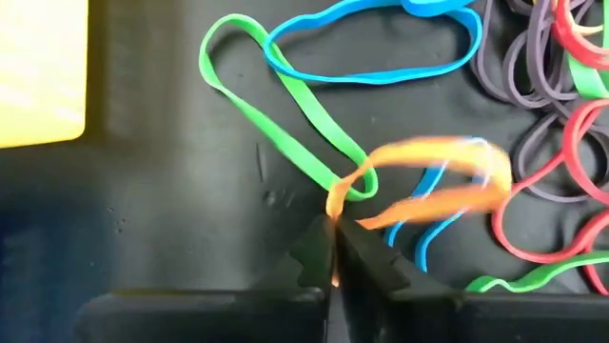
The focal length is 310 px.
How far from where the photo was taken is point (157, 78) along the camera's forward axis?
11.0 cm

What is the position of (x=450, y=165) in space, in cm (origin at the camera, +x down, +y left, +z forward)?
(-0.4, -5.4, 11.5)

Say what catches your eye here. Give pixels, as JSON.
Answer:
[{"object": "green band", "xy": [206, 58]}, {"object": "orange rubber band", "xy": [418, 151]}]

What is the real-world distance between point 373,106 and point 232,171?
57 millimetres

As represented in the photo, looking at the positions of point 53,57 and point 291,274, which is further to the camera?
point 53,57

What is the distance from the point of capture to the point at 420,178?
0.376 ft

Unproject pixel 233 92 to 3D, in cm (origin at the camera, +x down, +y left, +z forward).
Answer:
(-2.9, 2.7, 11.1)

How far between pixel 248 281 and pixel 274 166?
1.68 inches

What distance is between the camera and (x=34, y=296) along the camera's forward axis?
0.354ft

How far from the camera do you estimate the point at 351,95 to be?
0.370ft

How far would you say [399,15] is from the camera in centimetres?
11.4

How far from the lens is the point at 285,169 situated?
11.2 cm

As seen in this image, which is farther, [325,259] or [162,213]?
[162,213]

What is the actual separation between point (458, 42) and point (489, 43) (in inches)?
0.44

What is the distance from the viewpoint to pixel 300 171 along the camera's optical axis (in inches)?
4.41

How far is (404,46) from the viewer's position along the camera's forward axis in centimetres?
11.4

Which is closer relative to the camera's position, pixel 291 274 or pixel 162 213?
pixel 291 274
